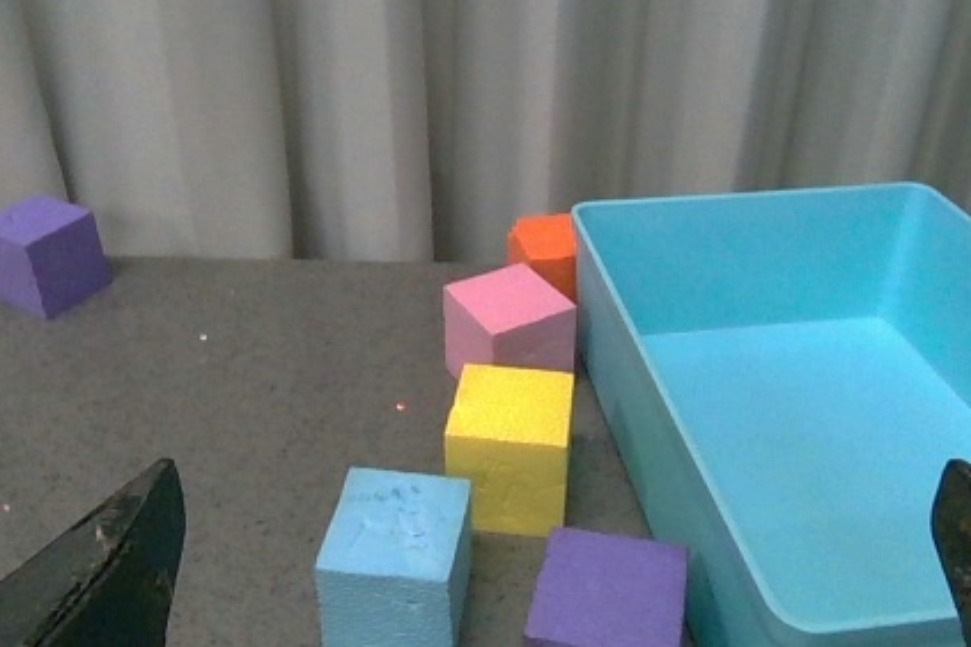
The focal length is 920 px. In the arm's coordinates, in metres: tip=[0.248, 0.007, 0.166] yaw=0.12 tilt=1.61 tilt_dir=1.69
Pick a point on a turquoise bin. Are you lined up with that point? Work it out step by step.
Turquoise bin: at (740, 636)
Where the gripper would land, going straight down: below the image
Error right in the image ≈ 0.089 m
Error up in the image ≈ 0.162 m
Image right, in the arm's axes = (cos(yaw), sin(yaw)) = (cos(0.12), sin(0.12)) = (0.993, 0.120)
Image up, in the arm's axes = (-sin(yaw), cos(yaw)) = (-0.120, 0.993)
Move = error right × image right + error up × image up = 0.089 × (0.993, 0.120) + 0.162 × (-0.120, 0.993) = (0.069, 0.172) m
Target = tip + move = (0.248, 0.007) + (0.069, 0.172) = (0.317, 0.179) m
Distance to move = √(0.069² + 0.172²) = 0.185 m
Lined up (within 0.02 m)? 0.185 ≥ 0.02, so no
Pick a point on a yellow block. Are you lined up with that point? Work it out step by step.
Yellow block: at (510, 446)
Where the gripper would land, going straight down: below the image
Error right in the image ≈ 0.007 m
Error up in the image ≈ 0.267 m
Image right, in the arm's axes = (cos(yaw), sin(yaw)) = (cos(0.12), sin(0.12)) = (0.993, 0.120)
Image up, in the arm's axes = (-sin(yaw), cos(yaw)) = (-0.120, 0.993)
Move = error right × image right + error up × image up = 0.007 × (0.993, 0.120) + 0.267 × (-0.120, 0.993) = (-0.025, 0.266) m
Target = tip + move = (0.248, 0.007) + (-0.025, 0.266) = (0.223, 0.273) m
Distance to move = √((-0.025)² + 0.266²) = 0.267 m
Lined up (within 0.02 m)? 0.267 ≥ 0.02, so no
